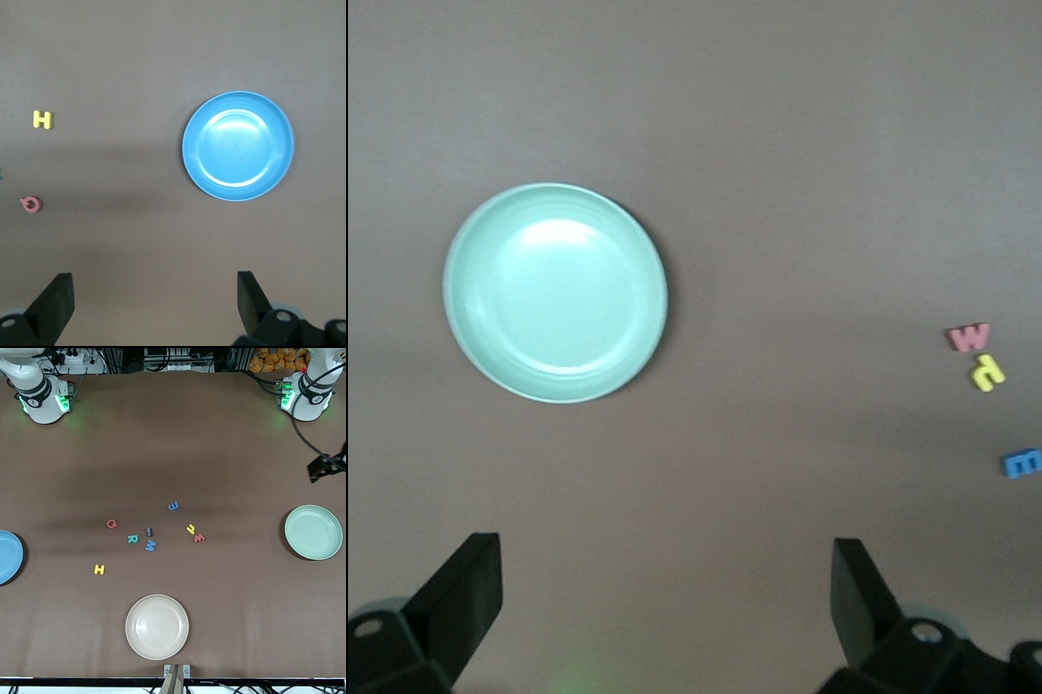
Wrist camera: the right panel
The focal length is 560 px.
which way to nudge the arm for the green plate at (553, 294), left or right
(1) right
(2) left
(2)
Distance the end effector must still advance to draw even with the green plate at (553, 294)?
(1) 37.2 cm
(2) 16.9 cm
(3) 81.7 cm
(1)
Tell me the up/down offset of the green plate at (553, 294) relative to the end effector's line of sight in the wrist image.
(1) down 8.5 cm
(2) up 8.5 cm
(2)
